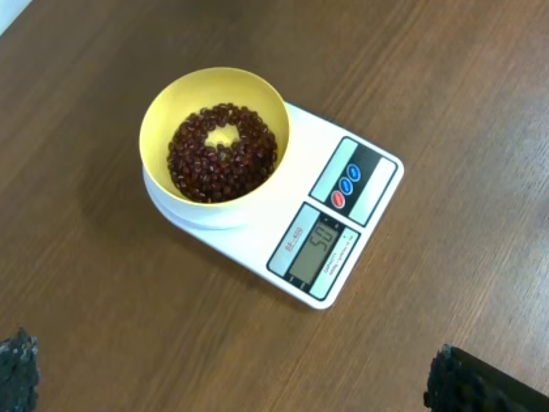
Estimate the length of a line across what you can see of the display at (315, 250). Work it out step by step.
True span: about 5.0 cm
Edges: (299, 278), (329, 227)
Span in pixels = sqrt((329 - 299)^2 + (278 - 227)^2) = 59 px
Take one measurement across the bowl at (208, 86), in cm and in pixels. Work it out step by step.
True span: about 11.9 cm
Edges: (141, 147), (288, 132)
Span in pixels = sqrt((288 - 141)^2 + (147 - 132)^2) = 148 px
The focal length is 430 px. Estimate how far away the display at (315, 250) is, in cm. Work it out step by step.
Depth = focal length * true span / span in pixels = 430 * 5.0 / 59 = 36.4 cm
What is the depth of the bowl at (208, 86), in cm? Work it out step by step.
Depth = focal length * true span / span in pixels = 430 * 11.9 / 148 = 34.6 cm
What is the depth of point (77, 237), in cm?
40.8
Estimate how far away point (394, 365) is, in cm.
34.0
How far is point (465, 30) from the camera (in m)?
0.430
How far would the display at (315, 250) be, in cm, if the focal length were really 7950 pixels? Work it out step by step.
Depth = focal length * true span / span in pixels = 7950 * 5.0 / 59 = 673.7 cm
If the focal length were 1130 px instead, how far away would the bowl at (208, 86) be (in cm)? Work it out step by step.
Depth = focal length * true span / span in pixels = 1130 * 11.9 / 148 = 90.9 cm
